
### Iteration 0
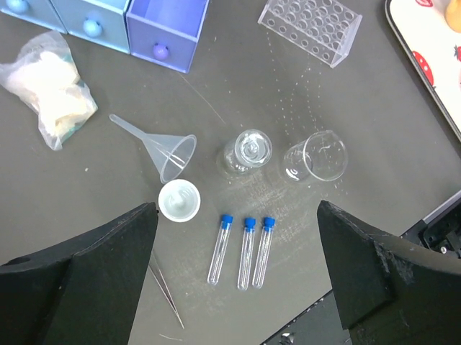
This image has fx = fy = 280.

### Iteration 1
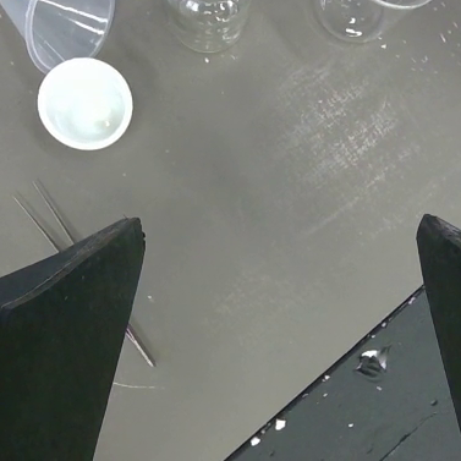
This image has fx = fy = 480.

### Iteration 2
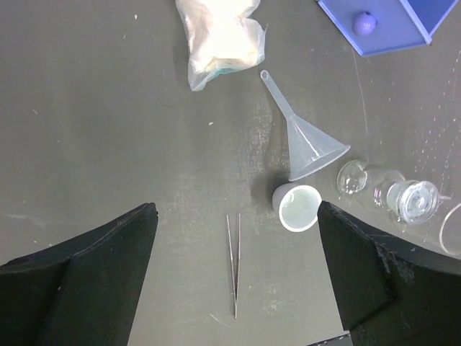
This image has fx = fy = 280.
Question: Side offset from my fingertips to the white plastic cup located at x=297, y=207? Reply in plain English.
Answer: Roughly 6.0 cm to the right for the white plastic cup located at x=297, y=207.

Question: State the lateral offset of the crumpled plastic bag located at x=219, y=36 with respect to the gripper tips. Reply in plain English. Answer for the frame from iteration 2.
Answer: I'd say 1.4 cm to the left.

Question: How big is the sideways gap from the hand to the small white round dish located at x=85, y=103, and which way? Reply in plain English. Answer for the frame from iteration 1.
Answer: 10.0 cm to the left, approximately.

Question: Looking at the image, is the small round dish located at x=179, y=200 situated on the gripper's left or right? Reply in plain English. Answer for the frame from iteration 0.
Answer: Left, I think.

